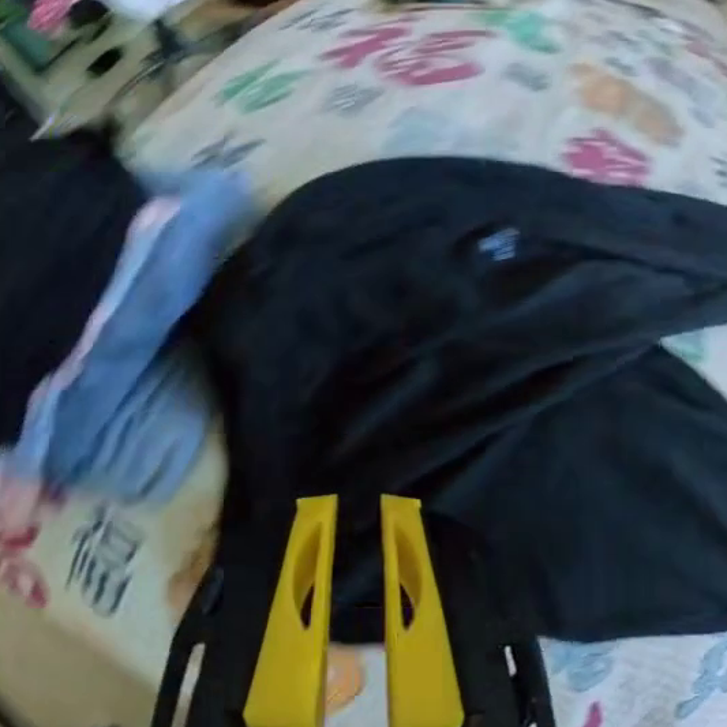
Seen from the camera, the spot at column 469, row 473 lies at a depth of 282 mm.
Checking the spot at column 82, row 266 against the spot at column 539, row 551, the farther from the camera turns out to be the spot at column 539, row 551.
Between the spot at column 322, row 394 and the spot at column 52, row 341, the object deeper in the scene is the spot at column 322, row 394.
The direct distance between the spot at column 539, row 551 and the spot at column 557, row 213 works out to 311 mm.
